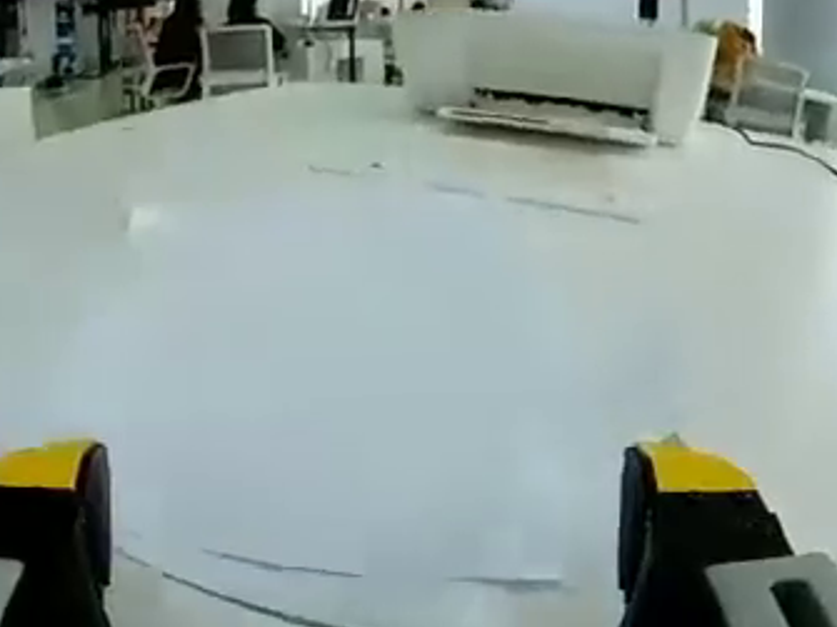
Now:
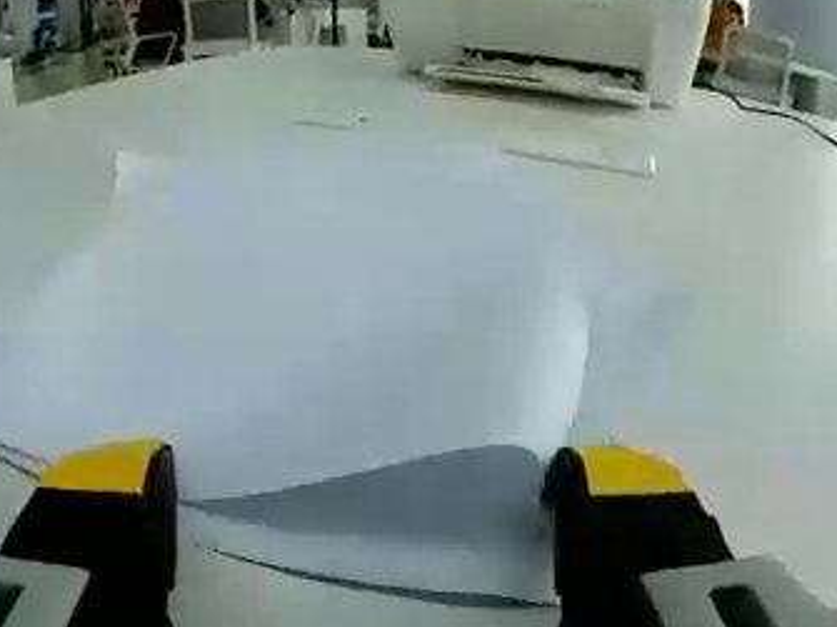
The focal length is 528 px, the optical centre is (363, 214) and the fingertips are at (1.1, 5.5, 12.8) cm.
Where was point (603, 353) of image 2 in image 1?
[605, 398]
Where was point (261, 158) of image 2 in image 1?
[272, 206]
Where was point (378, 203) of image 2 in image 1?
[383, 254]
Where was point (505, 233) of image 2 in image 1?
[506, 284]
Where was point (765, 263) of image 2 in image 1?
[760, 308]
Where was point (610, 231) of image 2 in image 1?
[609, 279]
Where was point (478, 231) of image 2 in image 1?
[479, 281]
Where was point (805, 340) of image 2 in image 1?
[808, 377]
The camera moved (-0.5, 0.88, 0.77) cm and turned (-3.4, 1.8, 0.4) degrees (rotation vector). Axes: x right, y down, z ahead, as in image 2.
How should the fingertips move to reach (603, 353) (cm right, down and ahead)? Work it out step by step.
Match in image 1: (605, 398)
Lens distortion: too large to triangulate
Depth ≈ 15.8 cm
Right of the camera ≈ 8.0 cm
Down from the camera ≈ 4.6 cm
From the fingertips = (right, down, depth) - fingertips = (8.0, 4.6, 15.8) - (1.1, 5.5, 12.8) = (6.9, -0.9, 3.0) cm
Between the fingers? no
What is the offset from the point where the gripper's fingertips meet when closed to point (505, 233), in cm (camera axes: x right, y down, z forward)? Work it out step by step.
Match in image 1: (506, 284)
Lens distortion: small
With the camera's turn undone = (506, 284) rotated by (3.4, -1.8, -0.4) degrees = (488, 251)
Shift in y = 251 - 233 = 18 px
Pixels from centre = 251 - 214 = 37 px
Depth = (focal length · move down - pixels from centre · move ahead) / shift = (528 · 0.88 - 37 · 0.77) / 18 = (464.64 - 28.49) / 18 = 436.15 / 18 = 24.2 cm
Right of the camera ≈ 6.7 cm
Down from the camera ≈ 0.9 cm
From the fingertips = (right, down, depth) - fingertips = (6.7, 0.9, 24.2) - (1.1, 5.5, 12.8) = (5.6, -4.6, 11.4) cm
Between the fingers? no
